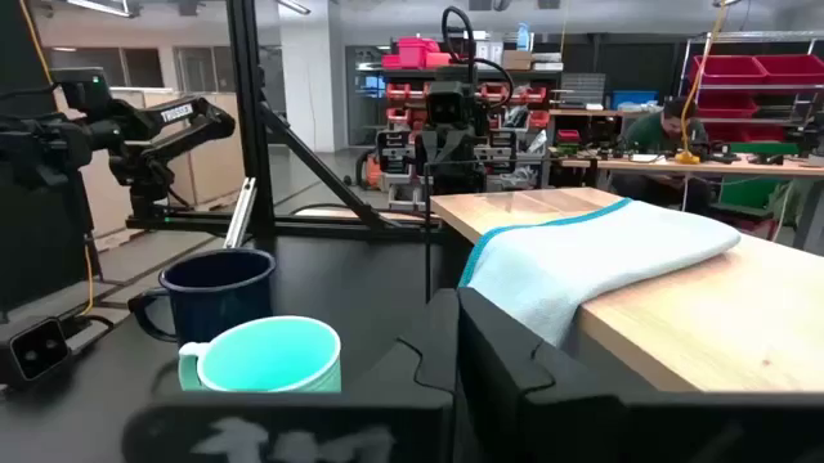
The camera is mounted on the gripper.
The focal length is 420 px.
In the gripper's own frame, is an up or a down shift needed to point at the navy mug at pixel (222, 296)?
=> Move down.
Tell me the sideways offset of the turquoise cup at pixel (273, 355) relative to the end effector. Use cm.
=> I'd say 11.2 cm to the left.
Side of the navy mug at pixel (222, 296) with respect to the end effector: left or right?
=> I'm going with left.
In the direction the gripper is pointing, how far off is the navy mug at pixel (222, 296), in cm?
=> 22.4 cm ahead.
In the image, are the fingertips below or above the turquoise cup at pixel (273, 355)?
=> In the image, the fingertips are above the turquoise cup at pixel (273, 355).
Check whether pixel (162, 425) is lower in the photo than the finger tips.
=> Yes.
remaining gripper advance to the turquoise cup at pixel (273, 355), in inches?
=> 6.0 in or so.
